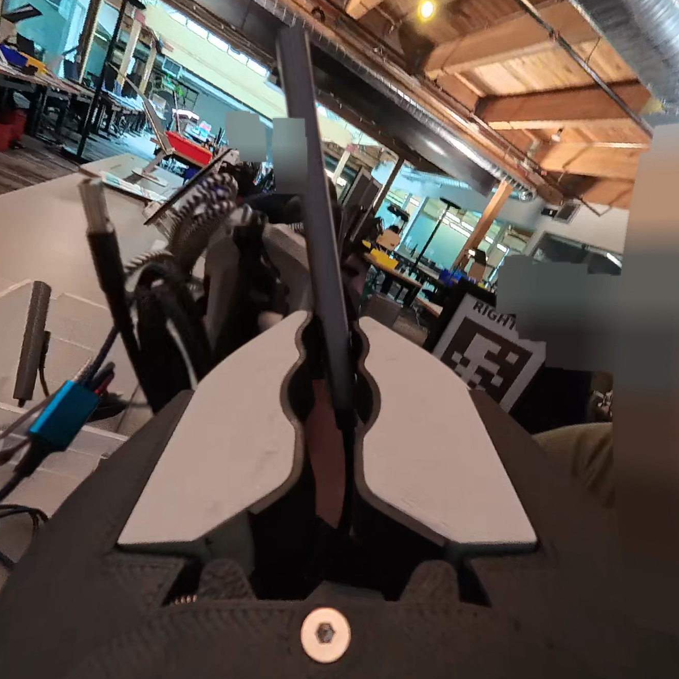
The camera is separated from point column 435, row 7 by 481.6cm.
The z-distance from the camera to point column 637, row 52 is 249.5cm.
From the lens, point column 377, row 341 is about 11.1cm away.
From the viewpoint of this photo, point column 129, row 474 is 7.4cm away.
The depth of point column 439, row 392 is 9.4cm.
